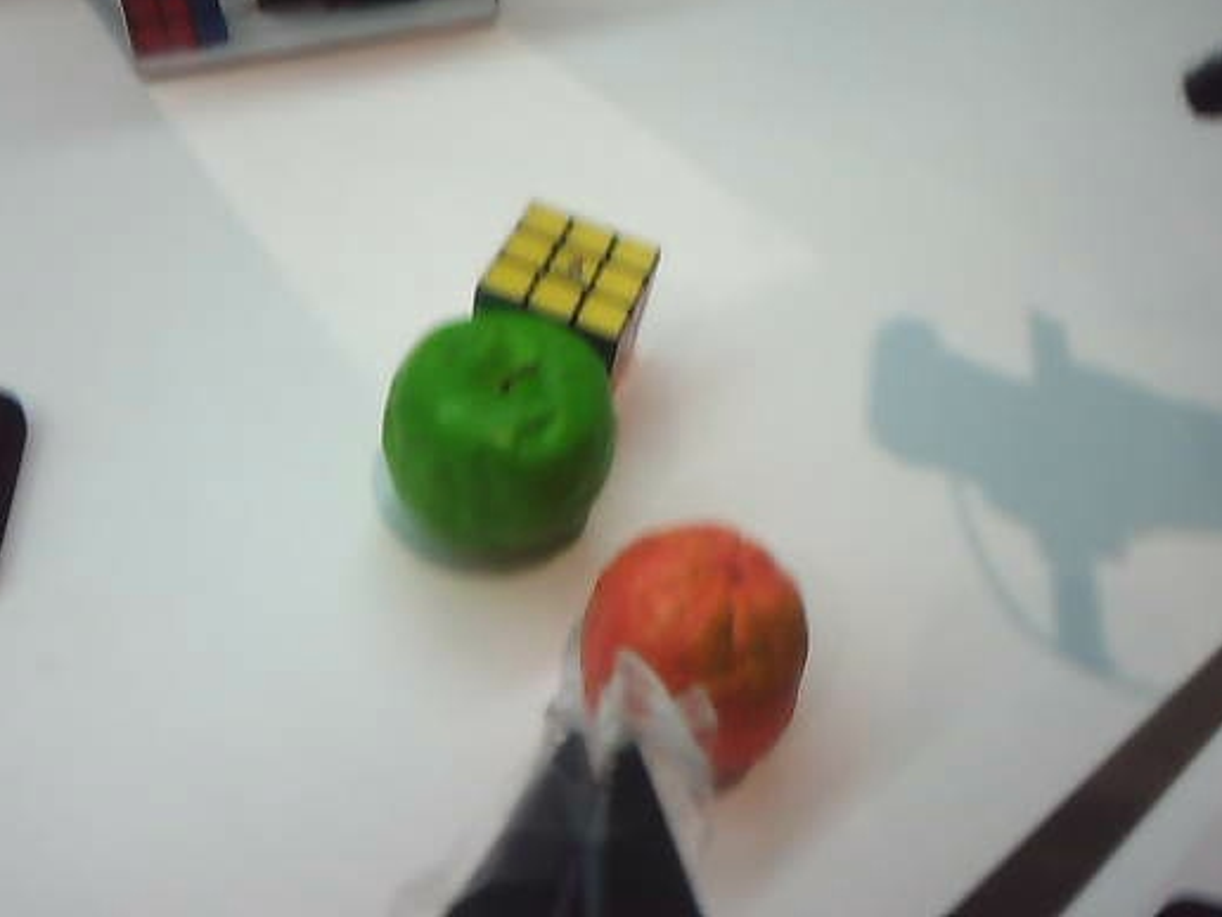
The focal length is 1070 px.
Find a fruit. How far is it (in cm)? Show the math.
Pixel: (692, 598)
Edges: (600, 580), (794, 695)
Span in pixels = sqrt((794 - 600)^2 + (695 - 580)^2) = 226 px
Actual span ≈ 6.8 cm
Distance from the camera = focal length * actual span / span in pixels = 1070 * 6.8 / 226 = 32.2 cm
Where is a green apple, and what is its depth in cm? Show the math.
Pixel: (498, 441)
Edges: (382, 435), (614, 435)
Span in pixels = 614 - 382 = 232 px
Actual span ≈ 7.7 cm
Distance from the camera = focal length * actual span / span in pixels = 1070 * 7.7 / 232 = 35.5 cm
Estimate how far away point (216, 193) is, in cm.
47.4
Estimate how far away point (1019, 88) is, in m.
0.725
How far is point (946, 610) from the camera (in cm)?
42.2
